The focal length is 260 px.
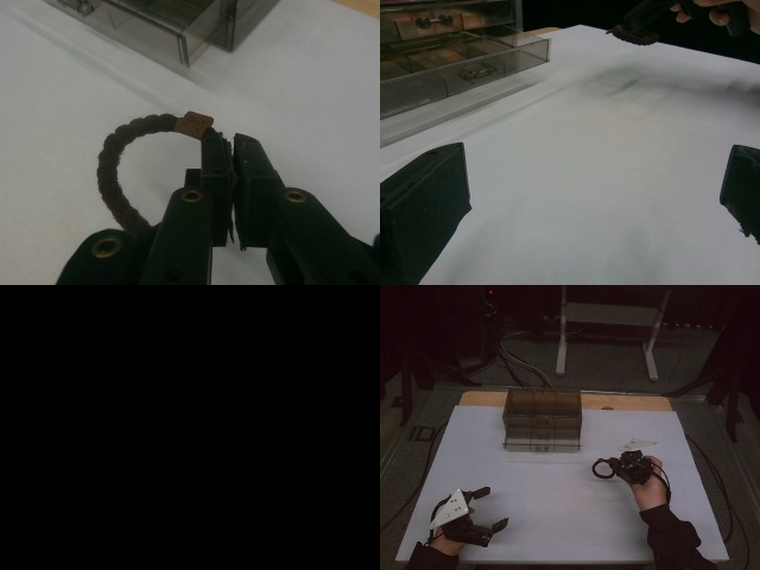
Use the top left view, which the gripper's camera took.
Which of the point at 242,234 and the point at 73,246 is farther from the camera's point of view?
the point at 73,246

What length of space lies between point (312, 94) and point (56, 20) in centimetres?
27.7

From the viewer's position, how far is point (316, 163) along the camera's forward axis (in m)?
0.19

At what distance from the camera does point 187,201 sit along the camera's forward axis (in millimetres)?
71

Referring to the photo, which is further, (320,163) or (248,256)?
(320,163)

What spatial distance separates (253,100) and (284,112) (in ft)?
0.09

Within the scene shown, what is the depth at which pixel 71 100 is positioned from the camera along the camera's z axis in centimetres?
23.2

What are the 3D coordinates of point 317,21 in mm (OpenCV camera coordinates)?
(137, -129, 269)

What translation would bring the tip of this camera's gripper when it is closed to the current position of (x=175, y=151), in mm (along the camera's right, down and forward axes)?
(-26, -2, 91)

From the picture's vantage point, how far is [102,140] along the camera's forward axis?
210mm

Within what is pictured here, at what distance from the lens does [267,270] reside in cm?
15.9

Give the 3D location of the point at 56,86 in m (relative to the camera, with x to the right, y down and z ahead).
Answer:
(-0.122, -0.052, 0.241)

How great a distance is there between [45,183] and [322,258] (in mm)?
197

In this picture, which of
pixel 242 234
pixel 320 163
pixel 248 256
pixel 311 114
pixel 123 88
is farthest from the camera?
pixel 123 88

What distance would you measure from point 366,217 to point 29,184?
24.2 cm

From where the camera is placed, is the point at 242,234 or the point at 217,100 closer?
the point at 242,234

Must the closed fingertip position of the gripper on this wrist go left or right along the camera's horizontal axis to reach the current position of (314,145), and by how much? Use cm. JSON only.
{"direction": "right", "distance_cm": 8.4}

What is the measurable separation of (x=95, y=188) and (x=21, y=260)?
6.2 centimetres

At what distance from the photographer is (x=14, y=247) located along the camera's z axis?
0.17m

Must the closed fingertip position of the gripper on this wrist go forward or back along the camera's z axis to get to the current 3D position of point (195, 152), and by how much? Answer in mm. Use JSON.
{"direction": "forward", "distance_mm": 89}

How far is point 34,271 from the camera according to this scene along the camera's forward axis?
0.546 feet

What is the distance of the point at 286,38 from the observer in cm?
25.9

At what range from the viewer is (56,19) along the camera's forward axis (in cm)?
28.7

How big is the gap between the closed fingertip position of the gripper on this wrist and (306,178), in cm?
10.5

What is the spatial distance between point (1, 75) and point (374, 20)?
0.38m

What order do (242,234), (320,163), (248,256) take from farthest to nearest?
(320,163), (248,256), (242,234)

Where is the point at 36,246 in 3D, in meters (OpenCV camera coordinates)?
(-0.101, 0.069, 0.174)
